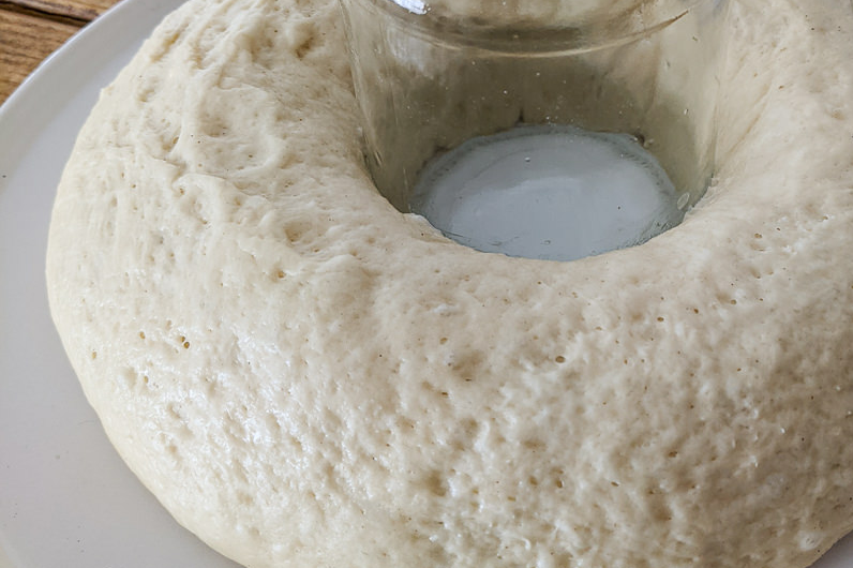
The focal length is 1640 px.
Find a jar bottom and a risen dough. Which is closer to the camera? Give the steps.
Jar bottom: at (549, 192), depth ≈ 37.4 cm
Risen dough: at (509, 359), depth ≈ 31.6 cm
Comparison: 31.6 < 37.4
Closer: risen dough
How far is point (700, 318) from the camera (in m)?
0.32
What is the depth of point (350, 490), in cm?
31.5
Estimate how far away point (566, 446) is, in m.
0.31
